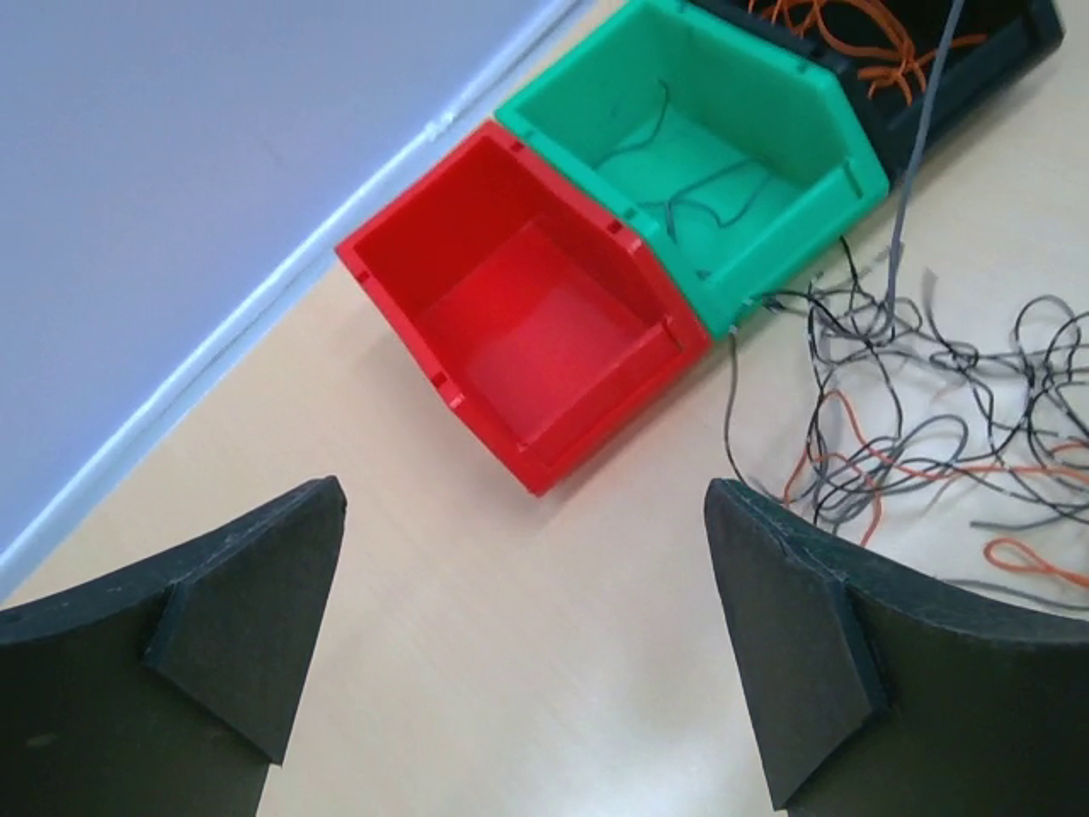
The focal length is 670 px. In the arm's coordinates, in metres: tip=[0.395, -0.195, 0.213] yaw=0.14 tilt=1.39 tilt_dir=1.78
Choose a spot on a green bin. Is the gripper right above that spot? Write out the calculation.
Green bin: pixel (712, 137)
Going straight down, the gripper lands at: (679, 634)
Offset right in the picture ≈ 0.051 m
Offset up in the picture ≈ 0.297 m
Picture right, in the arm's axes = (cos(yaw), sin(yaw)) = (cos(0.14), sin(0.14)) = (0.990, 0.140)
Picture up, in the arm's axes = (-sin(yaw), cos(yaw)) = (-0.140, 0.990)
Move = offset right · picture right + offset up · picture up = 0.051 · (0.990, 0.140) + 0.297 · (-0.140, 0.990) = (0.009, 0.301) m
Target = tip + move = (0.395, -0.195) + (0.009, 0.301) = (0.404, 0.106) m
Length of the move = √(0.009² + 0.301²) = 0.301 m
Lined up (within 0.02 m)? 0.301 ≥ 0.02, so no
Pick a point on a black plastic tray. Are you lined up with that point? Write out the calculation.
Black plastic tray: pixel (1023, 29)
Going straight down, the gripper lands at: (679, 634)
Offset right in the picture ≈ 0.208 m
Offset up in the picture ≈ 0.273 m
Picture right, in the arm's axes = (cos(yaw), sin(yaw)) = (cos(0.14), sin(0.14)) = (0.990, 0.140)
Picture up, in the arm's axes = (-sin(yaw), cos(yaw)) = (-0.140, 0.990)
Move = offset right · picture right + offset up · picture up = 0.208 · (0.990, 0.140) + 0.273 · (-0.140, 0.990) = (0.168, 0.299) m
Target = tip + move = (0.395, -0.195) + (0.168, 0.299) = (0.563, 0.104) m
Length of the move = √(0.168² + 0.299²) = 0.343 m
Lined up (within 0.02 m)? 0.343 ≥ 0.02, so no
